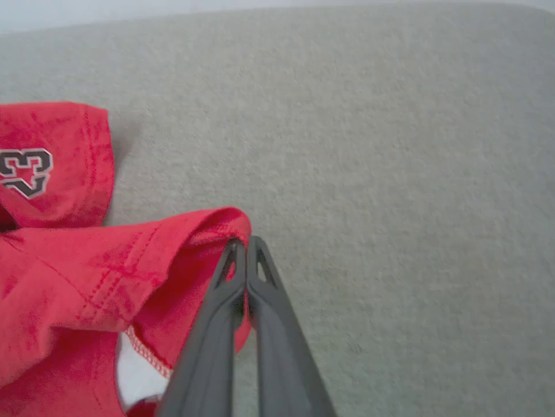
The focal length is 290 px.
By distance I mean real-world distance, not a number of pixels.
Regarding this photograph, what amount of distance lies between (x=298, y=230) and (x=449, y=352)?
99 millimetres

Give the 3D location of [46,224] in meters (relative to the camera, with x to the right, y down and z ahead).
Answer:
(-0.139, 0.010, 0.157)

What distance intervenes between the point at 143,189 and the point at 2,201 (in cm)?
8.0

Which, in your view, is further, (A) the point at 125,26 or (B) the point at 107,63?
(A) the point at 125,26

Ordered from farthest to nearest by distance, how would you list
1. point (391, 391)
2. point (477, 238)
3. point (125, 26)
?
1. point (125, 26)
2. point (477, 238)
3. point (391, 391)

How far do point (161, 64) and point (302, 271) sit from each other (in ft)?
0.739

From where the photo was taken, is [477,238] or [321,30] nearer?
[477,238]

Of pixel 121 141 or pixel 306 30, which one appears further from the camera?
pixel 306 30

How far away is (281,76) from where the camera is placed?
242 millimetres

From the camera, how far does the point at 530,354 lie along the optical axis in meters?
0.151

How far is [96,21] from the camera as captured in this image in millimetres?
408

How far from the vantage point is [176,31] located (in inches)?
11.11

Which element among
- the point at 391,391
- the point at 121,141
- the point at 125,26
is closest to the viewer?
the point at 391,391

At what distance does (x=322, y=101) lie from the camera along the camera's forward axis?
229mm

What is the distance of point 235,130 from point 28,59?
258mm

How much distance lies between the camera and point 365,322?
159mm

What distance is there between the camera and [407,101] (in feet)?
0.755

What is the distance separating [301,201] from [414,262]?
74mm

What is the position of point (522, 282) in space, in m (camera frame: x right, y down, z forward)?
(0.134, 0.041, 0.167)

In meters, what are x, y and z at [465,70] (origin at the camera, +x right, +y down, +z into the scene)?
(0.156, -0.115, 0.250)

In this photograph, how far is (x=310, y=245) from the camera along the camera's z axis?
0.177m

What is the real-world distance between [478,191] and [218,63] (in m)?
0.223

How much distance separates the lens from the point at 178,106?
8.92 inches
